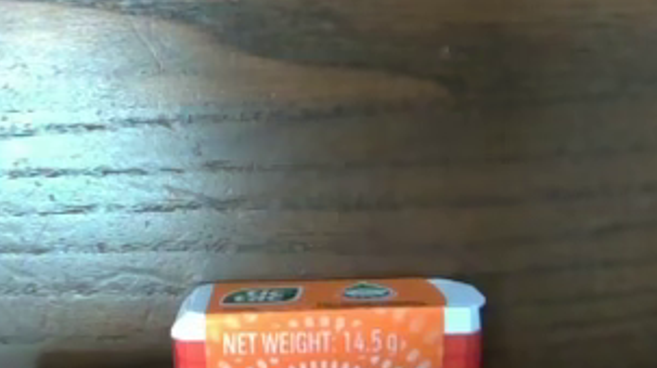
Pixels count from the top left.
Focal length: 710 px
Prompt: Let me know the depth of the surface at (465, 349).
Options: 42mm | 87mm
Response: 87mm

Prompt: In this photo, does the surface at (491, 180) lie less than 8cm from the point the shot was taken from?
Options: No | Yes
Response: No

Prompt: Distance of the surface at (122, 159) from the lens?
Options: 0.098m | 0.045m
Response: 0.098m

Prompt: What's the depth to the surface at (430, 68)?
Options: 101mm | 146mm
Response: 101mm

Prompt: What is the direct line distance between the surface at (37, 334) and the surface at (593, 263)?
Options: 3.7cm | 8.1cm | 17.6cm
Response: 8.1cm

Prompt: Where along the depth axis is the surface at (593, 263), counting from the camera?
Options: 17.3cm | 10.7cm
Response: 10.7cm

